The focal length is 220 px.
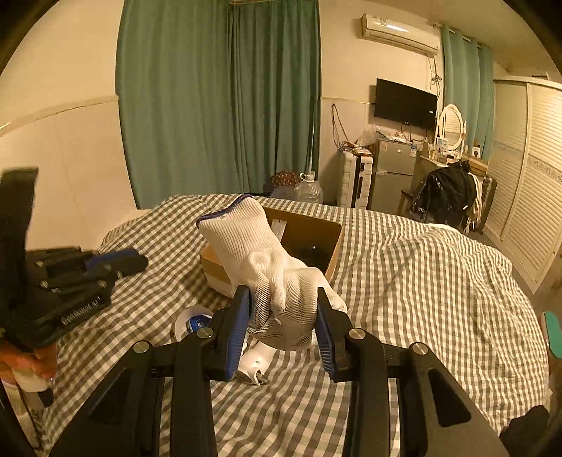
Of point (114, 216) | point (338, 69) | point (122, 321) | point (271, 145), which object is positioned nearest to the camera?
point (122, 321)

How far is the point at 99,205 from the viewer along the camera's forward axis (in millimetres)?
625

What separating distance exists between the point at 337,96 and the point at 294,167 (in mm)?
965

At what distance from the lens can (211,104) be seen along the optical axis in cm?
155.1

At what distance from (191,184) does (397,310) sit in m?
1.49

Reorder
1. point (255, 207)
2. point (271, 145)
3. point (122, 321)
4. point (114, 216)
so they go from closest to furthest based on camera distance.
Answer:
point (255, 207)
point (122, 321)
point (114, 216)
point (271, 145)

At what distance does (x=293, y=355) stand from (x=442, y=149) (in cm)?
244.6

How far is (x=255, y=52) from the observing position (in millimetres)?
1686

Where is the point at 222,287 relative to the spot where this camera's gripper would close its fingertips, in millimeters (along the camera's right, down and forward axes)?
(-109, 57, 251)

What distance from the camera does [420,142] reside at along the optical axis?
1.83m

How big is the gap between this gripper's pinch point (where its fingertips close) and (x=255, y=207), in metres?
0.07

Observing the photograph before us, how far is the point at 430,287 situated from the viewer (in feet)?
1.19

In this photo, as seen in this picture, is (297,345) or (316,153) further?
(316,153)

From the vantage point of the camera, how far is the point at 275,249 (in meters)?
0.14

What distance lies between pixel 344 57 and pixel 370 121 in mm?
767

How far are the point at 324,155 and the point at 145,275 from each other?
2.17 metres

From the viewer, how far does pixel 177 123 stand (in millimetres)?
1148

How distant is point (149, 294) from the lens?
1.071 ft

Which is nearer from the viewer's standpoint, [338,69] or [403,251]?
[403,251]

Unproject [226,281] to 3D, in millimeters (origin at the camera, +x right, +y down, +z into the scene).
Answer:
(-96, 78, 361)

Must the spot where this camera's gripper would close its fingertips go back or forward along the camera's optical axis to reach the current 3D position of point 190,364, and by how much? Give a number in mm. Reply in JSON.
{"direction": "back", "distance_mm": 72}

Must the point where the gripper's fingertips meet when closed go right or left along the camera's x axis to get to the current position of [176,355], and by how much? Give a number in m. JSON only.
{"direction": "left", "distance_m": 0.037}

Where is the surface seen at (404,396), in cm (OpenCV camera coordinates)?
(4.3, 5.6, 5.1)

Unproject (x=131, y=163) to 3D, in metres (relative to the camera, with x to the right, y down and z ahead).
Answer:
(-0.710, -0.344, 0.805)

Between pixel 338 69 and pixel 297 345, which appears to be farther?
pixel 338 69

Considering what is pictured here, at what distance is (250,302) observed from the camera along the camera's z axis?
0.369 ft

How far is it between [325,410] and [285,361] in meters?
0.14
